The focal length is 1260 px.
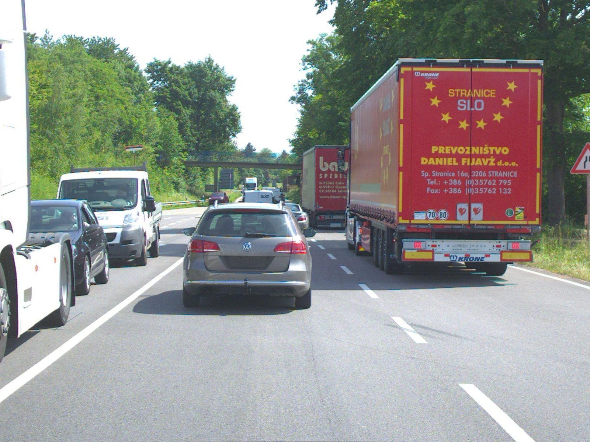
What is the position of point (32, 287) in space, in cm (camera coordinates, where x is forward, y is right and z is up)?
(1186, -246, -62)

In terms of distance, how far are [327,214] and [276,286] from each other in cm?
4257

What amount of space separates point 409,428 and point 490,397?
4.93 feet

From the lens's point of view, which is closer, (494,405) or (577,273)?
(494,405)

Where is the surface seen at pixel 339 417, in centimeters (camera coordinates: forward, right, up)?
(890, 31, -138)

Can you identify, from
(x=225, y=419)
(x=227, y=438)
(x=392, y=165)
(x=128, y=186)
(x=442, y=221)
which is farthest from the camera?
(x=128, y=186)

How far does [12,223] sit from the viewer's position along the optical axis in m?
11.0

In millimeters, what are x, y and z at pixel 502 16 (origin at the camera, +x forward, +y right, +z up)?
(36276, 5946, 5846)

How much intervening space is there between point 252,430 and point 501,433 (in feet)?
5.40

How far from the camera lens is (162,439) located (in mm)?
7963

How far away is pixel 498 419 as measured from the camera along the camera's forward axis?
885 centimetres

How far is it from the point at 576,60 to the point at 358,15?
2388 centimetres

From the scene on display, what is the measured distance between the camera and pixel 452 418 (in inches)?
349

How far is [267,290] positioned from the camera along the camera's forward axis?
1601 centimetres

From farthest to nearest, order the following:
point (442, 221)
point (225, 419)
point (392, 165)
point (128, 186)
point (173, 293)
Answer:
1. point (128, 186)
2. point (392, 165)
3. point (442, 221)
4. point (173, 293)
5. point (225, 419)

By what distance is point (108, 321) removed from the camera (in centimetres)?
1534

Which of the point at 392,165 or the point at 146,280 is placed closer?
the point at 146,280

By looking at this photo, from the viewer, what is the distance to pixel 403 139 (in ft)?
77.1

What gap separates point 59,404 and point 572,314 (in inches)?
385

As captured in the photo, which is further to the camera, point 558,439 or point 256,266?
point 256,266

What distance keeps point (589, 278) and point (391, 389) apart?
50.1 ft

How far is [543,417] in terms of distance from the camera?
9156 mm

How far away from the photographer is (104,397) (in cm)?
963
